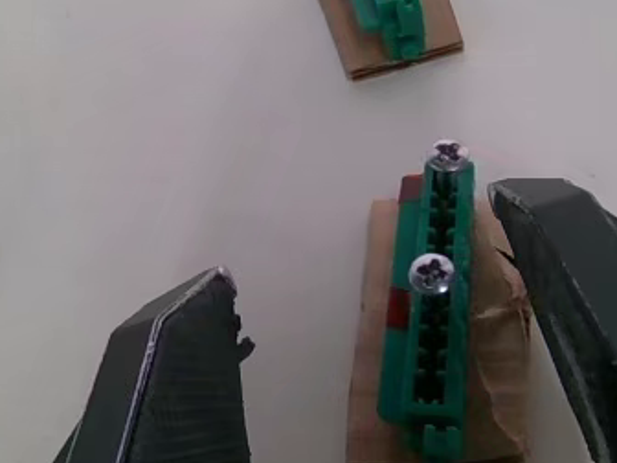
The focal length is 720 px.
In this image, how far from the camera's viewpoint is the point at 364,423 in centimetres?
10.5

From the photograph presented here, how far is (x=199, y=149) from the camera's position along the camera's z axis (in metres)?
0.15

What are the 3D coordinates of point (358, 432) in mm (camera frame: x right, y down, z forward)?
(7, 29, 105)

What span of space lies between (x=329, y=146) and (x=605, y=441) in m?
0.08

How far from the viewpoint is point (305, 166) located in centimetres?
14.0

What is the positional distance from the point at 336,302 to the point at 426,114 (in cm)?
3.9

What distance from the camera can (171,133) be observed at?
0.502 feet

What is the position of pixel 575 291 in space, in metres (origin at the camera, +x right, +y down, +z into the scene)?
(0.027, 0.006, 0.073)

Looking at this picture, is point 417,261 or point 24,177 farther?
point 24,177

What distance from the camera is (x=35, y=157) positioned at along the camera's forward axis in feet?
0.52

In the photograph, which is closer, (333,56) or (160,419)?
(160,419)

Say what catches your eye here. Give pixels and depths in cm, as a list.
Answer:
- green screw holder (428, 316): 10.3 cm

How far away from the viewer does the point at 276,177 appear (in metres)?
0.14

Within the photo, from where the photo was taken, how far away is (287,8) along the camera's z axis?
16.0cm

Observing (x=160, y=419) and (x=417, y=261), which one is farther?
(x=417, y=261)

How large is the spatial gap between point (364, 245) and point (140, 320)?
0.05 m

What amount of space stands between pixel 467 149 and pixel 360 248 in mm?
25

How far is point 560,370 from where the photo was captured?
0.300 feet
